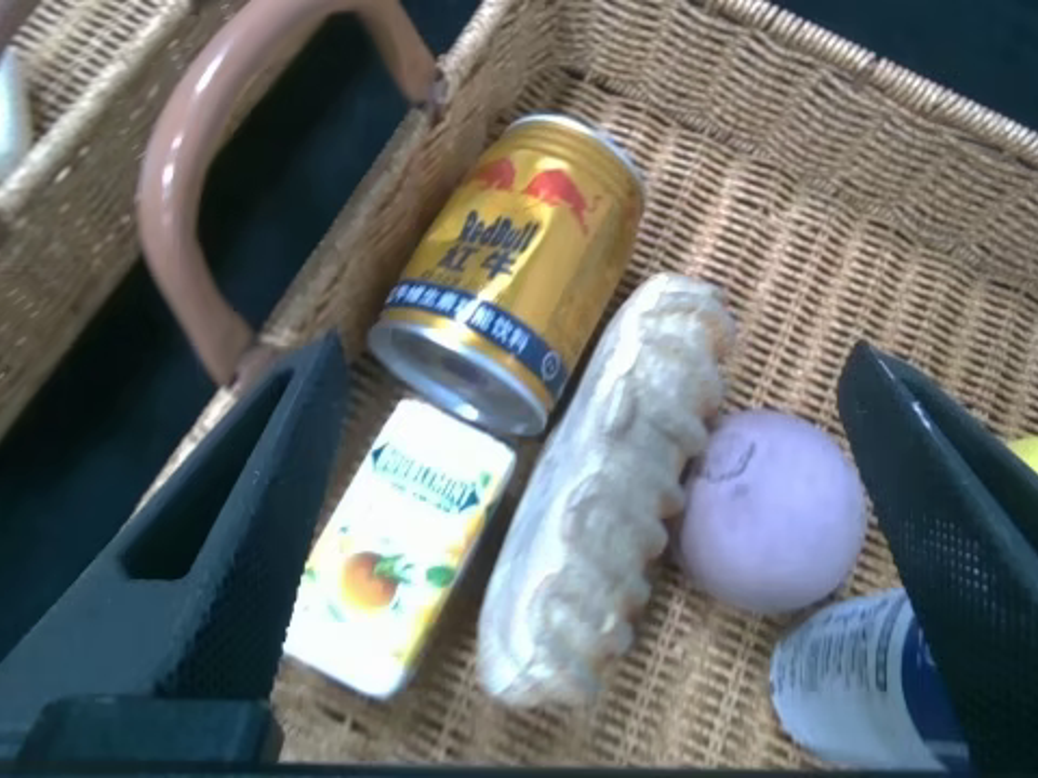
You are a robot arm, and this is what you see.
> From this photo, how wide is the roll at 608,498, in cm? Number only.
4.3
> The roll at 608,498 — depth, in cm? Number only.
19.5
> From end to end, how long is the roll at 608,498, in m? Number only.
0.132
